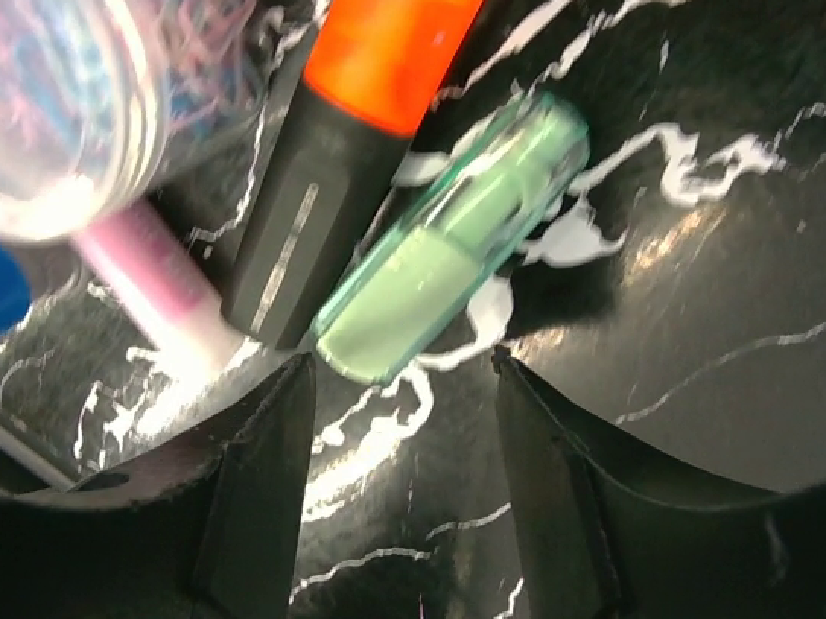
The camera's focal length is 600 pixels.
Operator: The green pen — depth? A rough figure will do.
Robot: Roughly 14cm
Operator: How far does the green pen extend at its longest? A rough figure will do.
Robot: Roughly 9cm
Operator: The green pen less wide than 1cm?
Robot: No
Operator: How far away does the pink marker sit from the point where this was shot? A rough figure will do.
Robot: Roughly 15cm
